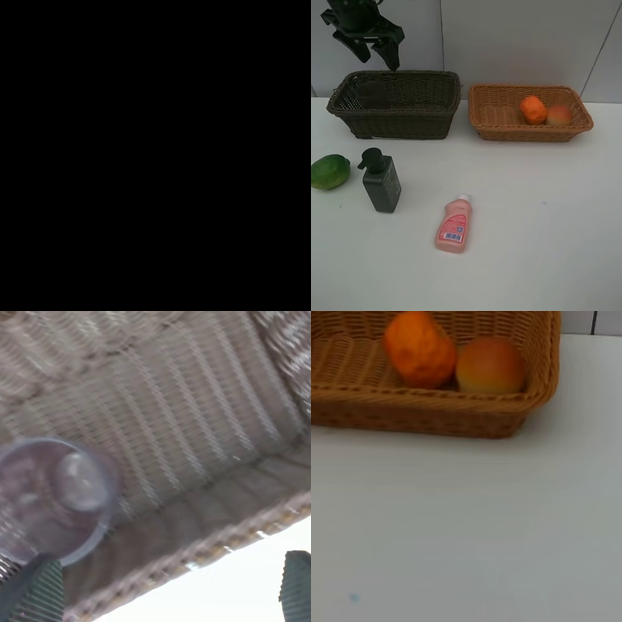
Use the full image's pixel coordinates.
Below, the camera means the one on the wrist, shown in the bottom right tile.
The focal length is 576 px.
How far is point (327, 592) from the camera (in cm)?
39.7
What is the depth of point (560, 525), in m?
0.433
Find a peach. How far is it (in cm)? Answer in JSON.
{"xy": [489, 364], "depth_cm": 49.1}
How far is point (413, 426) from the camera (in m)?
0.496
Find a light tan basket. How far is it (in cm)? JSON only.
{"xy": [323, 360], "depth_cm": 57.6}
